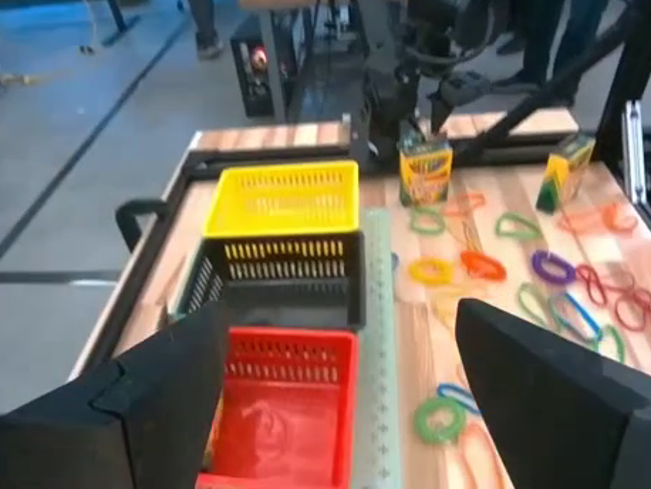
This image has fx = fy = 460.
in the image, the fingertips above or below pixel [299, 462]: above
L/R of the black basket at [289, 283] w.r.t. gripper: left
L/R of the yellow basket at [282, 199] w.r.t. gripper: left
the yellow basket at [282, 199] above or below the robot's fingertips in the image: above
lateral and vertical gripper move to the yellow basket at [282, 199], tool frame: 3.9 centimetres to the left / 8.6 centimetres down
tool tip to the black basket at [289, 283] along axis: 32.7 centimetres
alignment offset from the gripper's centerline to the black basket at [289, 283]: 2.8 centimetres to the left / 14.8 centimetres down
